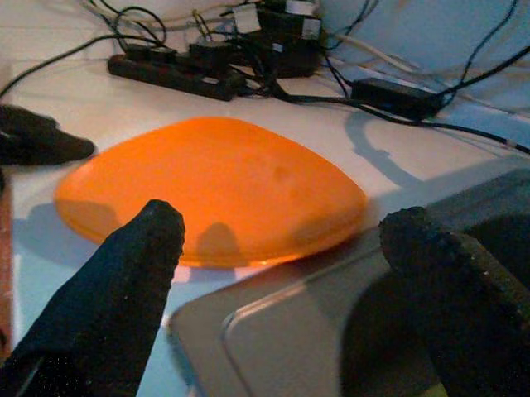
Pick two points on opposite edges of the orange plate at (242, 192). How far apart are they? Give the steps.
Actual size ≈ 24.4 cm
Opposite edges: (55, 192), (363, 192)
Size in the image = 363 - 55 = 308 px
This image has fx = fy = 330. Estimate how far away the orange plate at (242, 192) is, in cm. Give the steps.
Depth = focal length × actual size / size in the image = 330 × 24.4 / 308 = 26.1 cm
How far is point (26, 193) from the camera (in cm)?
27.0
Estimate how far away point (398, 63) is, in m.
0.53
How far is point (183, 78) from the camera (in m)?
0.52
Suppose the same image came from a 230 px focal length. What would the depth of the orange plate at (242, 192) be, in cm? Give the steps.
Depth = focal length × actual size / size in the image = 230 × 24.4 / 308 = 18.2 cm
